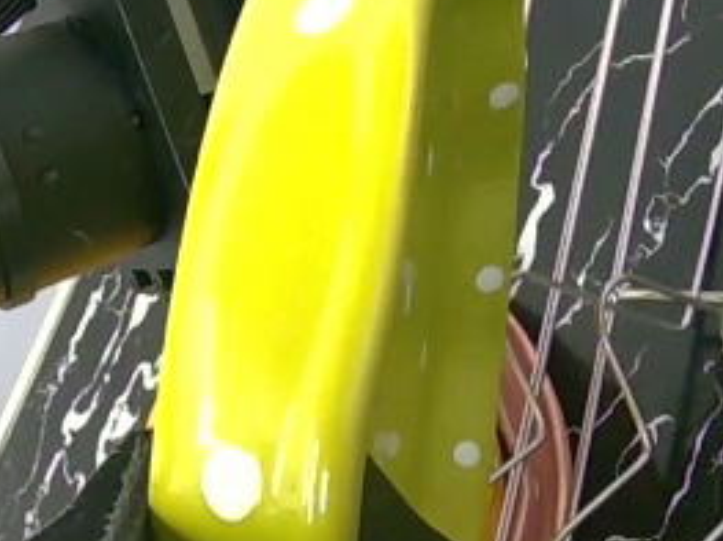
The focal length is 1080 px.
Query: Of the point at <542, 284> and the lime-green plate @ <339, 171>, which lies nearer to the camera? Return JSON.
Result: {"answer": "lime-green plate @ <339, 171>"}
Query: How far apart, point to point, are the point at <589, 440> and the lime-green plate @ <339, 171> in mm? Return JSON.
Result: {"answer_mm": 272}
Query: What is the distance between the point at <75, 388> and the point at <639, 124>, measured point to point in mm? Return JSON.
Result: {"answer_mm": 342}
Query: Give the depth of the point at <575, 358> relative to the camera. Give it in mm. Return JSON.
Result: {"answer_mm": 374}
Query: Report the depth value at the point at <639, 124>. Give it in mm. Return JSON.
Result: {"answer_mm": 387}
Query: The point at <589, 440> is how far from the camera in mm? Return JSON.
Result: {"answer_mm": 358}
